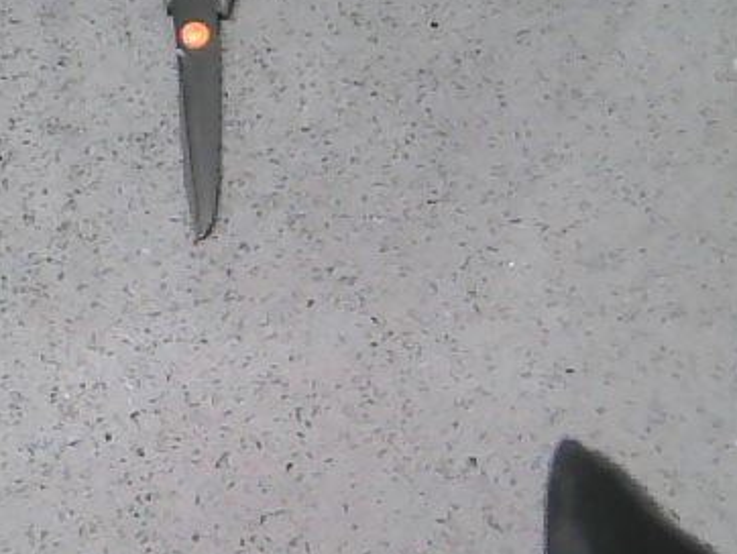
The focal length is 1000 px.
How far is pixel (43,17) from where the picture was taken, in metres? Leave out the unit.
0.347
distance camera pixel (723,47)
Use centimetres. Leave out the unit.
39.8
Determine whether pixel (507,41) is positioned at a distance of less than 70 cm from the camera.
Yes
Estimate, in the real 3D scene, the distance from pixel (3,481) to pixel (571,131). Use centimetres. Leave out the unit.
22.3
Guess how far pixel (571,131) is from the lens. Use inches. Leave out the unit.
14.3
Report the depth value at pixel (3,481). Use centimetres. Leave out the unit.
26.0
